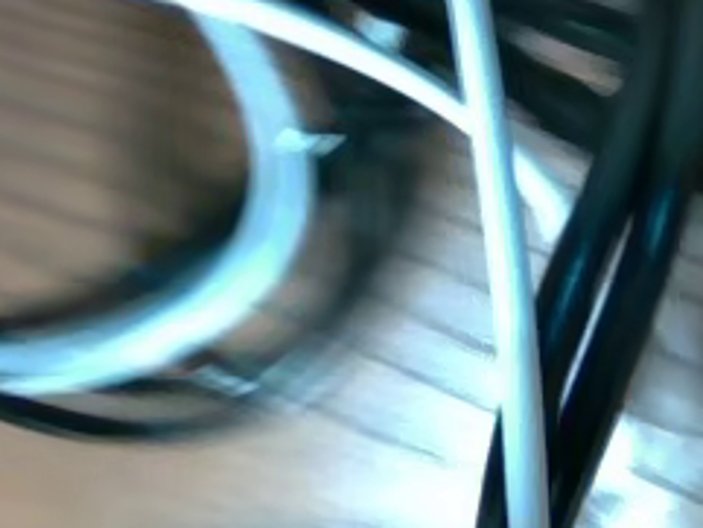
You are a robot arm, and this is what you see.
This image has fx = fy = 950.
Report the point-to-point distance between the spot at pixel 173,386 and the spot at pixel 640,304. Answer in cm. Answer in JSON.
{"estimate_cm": 8.7}
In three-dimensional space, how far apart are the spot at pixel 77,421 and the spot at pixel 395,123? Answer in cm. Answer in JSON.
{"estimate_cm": 8.5}
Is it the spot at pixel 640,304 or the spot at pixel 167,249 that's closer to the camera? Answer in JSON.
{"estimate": "spot at pixel 640,304"}
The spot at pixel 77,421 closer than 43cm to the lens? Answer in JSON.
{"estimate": true}
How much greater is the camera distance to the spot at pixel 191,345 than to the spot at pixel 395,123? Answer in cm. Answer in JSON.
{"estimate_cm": 2.5}
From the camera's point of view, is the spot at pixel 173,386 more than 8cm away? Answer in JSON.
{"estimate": true}
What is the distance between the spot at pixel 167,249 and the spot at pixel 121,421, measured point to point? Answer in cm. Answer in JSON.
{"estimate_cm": 3.4}
